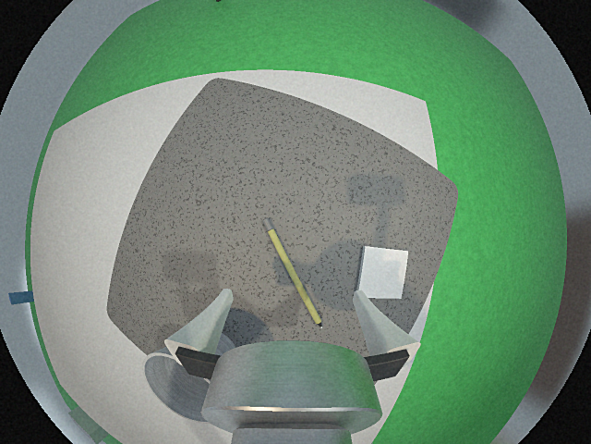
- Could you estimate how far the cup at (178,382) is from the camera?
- approx. 0.142 m
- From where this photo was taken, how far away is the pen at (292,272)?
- approx. 0.205 m
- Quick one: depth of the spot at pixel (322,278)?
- approx. 0.212 m
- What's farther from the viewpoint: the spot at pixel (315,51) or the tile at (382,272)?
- the spot at pixel (315,51)
